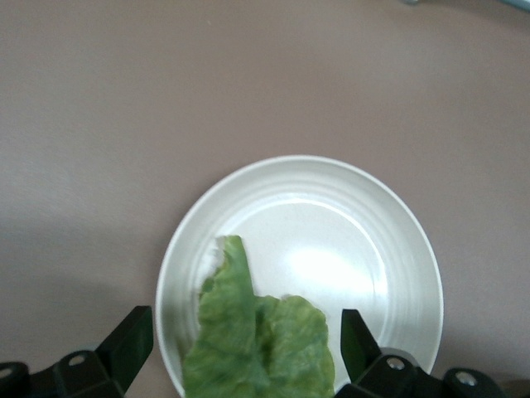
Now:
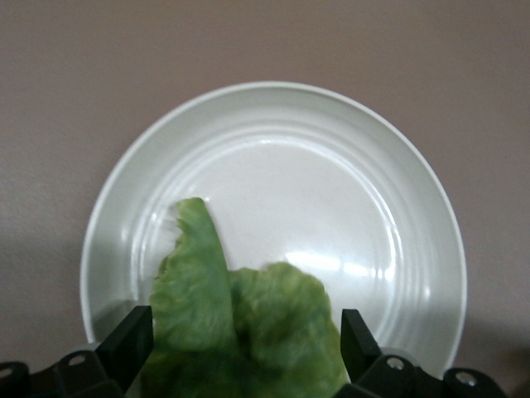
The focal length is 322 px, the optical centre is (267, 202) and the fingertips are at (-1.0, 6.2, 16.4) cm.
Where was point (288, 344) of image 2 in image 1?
[293, 360]
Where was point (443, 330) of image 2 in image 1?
[426, 341]
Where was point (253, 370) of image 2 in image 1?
[266, 376]
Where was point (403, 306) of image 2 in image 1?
[396, 320]
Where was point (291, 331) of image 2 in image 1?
[296, 350]
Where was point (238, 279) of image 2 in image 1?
[263, 304]
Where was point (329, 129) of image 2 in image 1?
[343, 190]
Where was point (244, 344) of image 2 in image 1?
[261, 354]
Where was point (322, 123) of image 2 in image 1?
[338, 186]
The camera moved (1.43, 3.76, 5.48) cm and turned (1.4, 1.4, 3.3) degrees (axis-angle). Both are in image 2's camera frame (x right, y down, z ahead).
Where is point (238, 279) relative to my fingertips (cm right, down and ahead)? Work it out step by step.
Same point in image 1: (263, 304)
Lens distortion: small
Without the rotation = (263, 304) rotated by (-1.4, -1.4, -3.3) degrees = (261, 313)
Parallax in y = 313 - 279 = 34 px
Pixels from centre = 313 - 202 = 111 px
Depth = (focal length * move down - pixels from centre * move ahead) / parallax = (322 * 3.76 - 111 * 5.48) / 34 = (1210.72 - 608.28) / 34 = 602.44 / 34 = 17.7 cm
Right of the camera = (x - centre x) * depth / focal length = (238 - 267) * 17.7 / 322 = -1.6 cm
Down from the camera = (y - centre y) * depth / focal length = (279 - 202) * 17.7 / 322 = 4.2 cm
Offset = (right, down, depth) - fingertips = (-1.6, 4.2, 17.7) - (-1.0, 6.2, 16.4) = (-0.6, -2.0, 1.3) cm
Between the fingers? no
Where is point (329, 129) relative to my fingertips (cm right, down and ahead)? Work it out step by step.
Same point in image 1: (343, 190)
Lens distortion: small
Without the rotation = (343, 190) rotated by (-1.4, -1.4, -3.3) degrees = (334, 194)
Parallax in y = 194 - 129 = 65 px
Pixels from centre = 194 - 202 = -8 px
Depth = (focal length * move down - pixels from centre * move ahead) / parallax = (322 * 3.76 - (-8) * 5.48) / 65 = (1210.72 - (-43.84)) / 65 = 1254.56 / 65 = 19.3 cm
Right of the camera = (x - centre x) * depth / focal length = (329 - 267) * 19.3 / 322 = 3.7 cm
Down from the camera = (y - centre y) * depth / focal length = (129 - 202) * 19.3 / 322 = -4.4 cm
Offset = (right, down, depth) - fingertips = (3.7, -4.4, 19.3) - (-1.0, 6.2, 16.4) = (4.7, -10.6, 2.9) cm
Between the fingers? no
